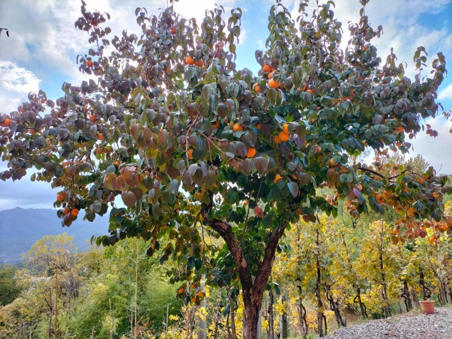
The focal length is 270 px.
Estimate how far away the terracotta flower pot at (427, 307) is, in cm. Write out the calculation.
Opposite edges: (419, 303), (434, 303)
Real span ~ 25.7 cm
Span in the image = 434 - 419 = 15 px
Distance = focal length * real span / span in the image = 270 * 25.7 / 15 = 462.6 cm
